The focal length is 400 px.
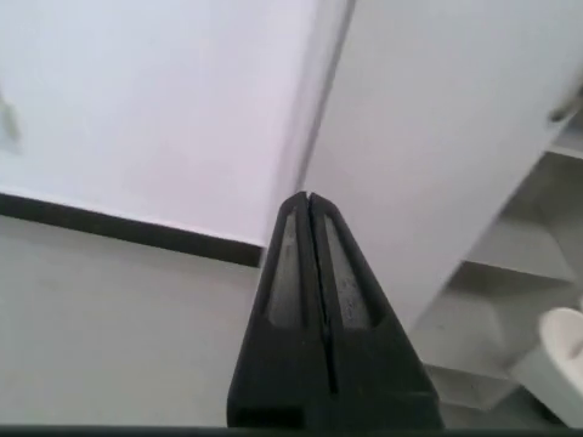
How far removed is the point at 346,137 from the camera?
39.9 centimetres

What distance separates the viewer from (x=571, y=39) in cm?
33.7

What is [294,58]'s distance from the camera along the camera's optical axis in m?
0.609

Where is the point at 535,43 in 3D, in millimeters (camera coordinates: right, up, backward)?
(205, 148, -339)

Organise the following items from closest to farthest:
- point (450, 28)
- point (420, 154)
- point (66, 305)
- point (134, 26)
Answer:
point (450, 28)
point (420, 154)
point (134, 26)
point (66, 305)

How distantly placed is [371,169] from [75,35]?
514 mm

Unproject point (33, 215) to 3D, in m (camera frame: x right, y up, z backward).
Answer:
(-0.551, 0.006, -0.810)

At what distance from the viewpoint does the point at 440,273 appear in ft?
1.719

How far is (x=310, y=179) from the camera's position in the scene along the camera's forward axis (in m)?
0.433

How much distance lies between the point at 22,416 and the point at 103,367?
0.133m

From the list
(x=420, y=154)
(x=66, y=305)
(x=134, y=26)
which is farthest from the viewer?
(x=66, y=305)

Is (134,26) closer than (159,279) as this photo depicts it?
Yes

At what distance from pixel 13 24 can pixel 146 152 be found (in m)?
0.274

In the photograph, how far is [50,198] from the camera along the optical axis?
796 mm

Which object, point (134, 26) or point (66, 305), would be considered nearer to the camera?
point (134, 26)

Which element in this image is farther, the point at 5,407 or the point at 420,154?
the point at 5,407

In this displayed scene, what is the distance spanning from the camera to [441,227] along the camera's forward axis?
0.473 m

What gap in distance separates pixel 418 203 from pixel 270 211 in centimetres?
37.1

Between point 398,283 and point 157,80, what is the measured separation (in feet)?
1.619

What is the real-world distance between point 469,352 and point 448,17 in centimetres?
60.1

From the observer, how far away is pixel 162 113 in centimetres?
67.2

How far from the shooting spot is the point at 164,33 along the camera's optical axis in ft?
1.950

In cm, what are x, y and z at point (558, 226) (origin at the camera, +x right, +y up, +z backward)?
(43.3, -1.3, -65.2)
